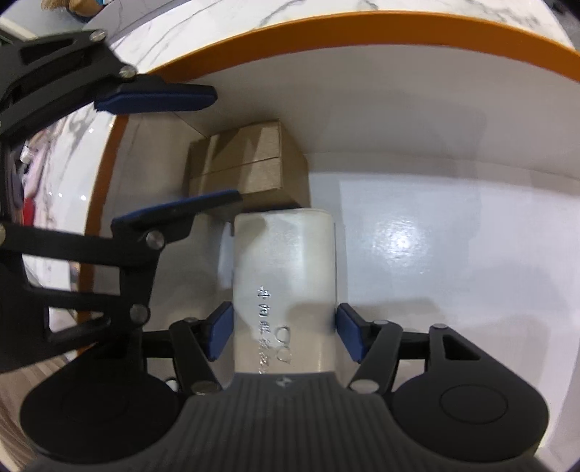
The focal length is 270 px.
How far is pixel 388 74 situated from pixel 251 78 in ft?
0.208

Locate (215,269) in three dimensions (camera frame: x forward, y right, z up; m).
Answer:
(0.192, -0.050, -0.018)

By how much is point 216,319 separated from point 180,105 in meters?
0.099

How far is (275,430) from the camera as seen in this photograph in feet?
0.139

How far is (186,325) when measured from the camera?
3.54 inches

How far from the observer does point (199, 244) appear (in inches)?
6.90

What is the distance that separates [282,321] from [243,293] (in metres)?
0.023

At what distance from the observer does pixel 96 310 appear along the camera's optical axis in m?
0.071

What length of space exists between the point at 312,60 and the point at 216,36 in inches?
10.74

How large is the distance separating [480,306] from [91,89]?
23.2 centimetres

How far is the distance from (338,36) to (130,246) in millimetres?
109

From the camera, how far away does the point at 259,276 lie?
130 mm

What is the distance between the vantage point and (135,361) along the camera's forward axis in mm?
60

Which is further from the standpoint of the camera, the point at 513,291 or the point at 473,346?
the point at 513,291

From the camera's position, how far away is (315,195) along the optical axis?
187 millimetres

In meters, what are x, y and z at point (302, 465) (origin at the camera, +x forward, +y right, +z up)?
(0.034, 0.003, -0.037)

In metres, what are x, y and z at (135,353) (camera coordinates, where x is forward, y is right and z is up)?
(0.064, -0.042, -0.031)

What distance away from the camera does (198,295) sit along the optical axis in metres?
0.176

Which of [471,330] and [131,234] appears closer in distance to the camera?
[131,234]

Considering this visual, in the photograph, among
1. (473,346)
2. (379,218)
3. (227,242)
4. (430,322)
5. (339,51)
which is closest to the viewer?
(473,346)

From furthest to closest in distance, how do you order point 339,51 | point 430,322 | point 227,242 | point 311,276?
point 227,242 > point 430,322 > point 311,276 > point 339,51

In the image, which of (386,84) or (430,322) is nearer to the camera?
(386,84)

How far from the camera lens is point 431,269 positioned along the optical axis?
15.2 cm
